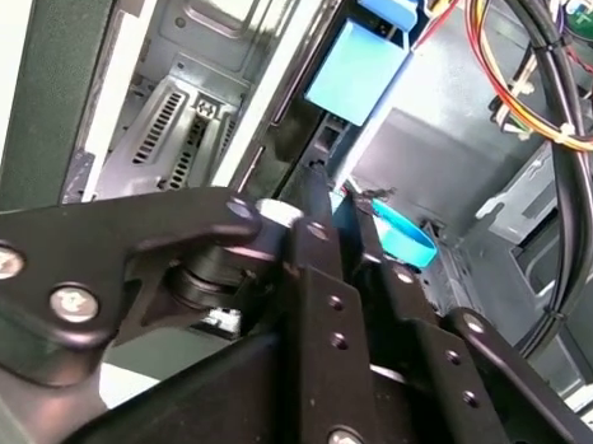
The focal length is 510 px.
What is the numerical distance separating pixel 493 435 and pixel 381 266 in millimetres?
53

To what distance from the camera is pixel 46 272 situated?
0.07 meters

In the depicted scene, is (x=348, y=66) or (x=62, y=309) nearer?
(x=62, y=309)

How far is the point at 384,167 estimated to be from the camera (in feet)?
1.13

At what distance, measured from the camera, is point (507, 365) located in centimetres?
10.4

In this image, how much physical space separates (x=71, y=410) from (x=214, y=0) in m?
0.27

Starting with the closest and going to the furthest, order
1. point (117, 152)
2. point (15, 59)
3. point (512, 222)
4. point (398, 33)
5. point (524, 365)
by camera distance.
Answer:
point (524, 365)
point (15, 59)
point (398, 33)
point (117, 152)
point (512, 222)

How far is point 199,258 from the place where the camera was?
10.5 cm

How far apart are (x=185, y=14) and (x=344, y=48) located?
0.571 feet

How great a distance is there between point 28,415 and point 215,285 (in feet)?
0.17

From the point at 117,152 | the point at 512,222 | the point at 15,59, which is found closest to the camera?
the point at 15,59

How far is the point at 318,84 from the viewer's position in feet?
0.50

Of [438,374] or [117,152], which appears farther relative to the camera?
[117,152]

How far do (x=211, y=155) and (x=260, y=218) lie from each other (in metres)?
0.15

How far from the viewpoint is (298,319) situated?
86 mm

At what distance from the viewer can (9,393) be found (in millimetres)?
64

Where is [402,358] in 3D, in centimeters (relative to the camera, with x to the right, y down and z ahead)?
(2.1, 2.7, 9.8)

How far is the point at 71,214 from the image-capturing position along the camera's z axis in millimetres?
86

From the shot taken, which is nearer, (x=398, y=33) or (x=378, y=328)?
(x=378, y=328)

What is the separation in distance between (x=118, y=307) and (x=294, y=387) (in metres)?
0.03

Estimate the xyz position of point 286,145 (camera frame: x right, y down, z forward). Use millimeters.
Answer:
(-3, -25, 169)

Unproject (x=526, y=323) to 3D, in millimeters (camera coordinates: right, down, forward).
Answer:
(123, 55, 268)

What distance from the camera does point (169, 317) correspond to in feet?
0.35
